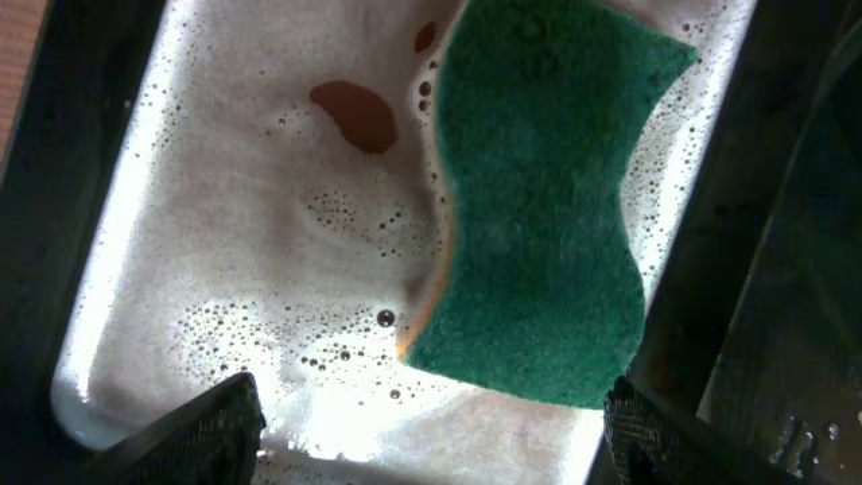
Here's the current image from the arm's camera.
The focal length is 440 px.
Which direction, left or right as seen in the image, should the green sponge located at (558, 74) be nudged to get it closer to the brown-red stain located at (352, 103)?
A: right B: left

B: left

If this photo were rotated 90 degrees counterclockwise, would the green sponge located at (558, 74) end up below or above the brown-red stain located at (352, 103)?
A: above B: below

A: above

